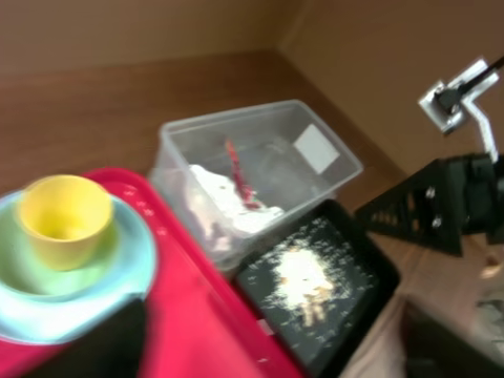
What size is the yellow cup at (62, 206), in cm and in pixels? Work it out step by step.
Actual size ≈ 8.9 cm
Opposite edges: (46, 177), (91, 256)
Apparent size = √((91 - 46)² + (256 - 177)²) = 91 px
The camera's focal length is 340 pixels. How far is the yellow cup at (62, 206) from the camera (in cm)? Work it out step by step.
Depth = focal length · actual size / apparent size = 340 · 8.9 / 91 = 33.3 cm
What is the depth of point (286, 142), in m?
0.68
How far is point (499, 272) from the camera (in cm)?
82.1
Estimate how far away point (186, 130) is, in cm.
45.0
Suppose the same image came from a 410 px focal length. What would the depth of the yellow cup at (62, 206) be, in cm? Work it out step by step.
Depth = focal length · actual size / apparent size = 410 · 8.9 / 91 = 40.1 cm
